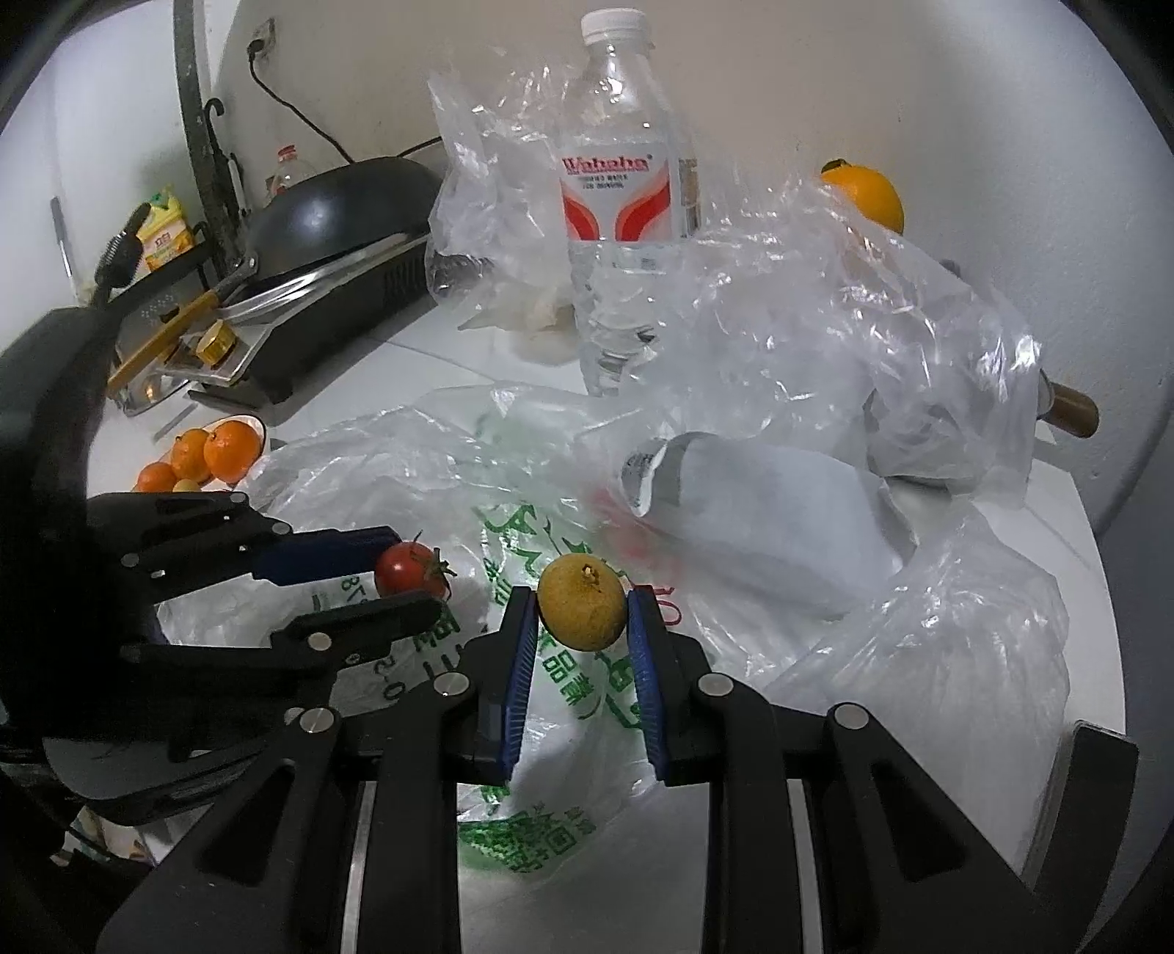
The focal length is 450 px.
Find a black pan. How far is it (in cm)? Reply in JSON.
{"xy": [338, 213], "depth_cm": 36.9}
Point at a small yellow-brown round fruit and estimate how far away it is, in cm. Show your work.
Position in the image: (582, 602)
Edges: (580, 552), (583, 651)
Apparent size = √((583 − 580)² + (651 − 552)²) = 99 px
Actual size ≈ 2.6 cm
Distance = focal length × actual size / apparent size = 450 × 2.6 / 99 = 11.8 cm
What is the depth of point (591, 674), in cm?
15.0
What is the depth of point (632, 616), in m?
0.108
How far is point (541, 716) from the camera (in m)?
0.143
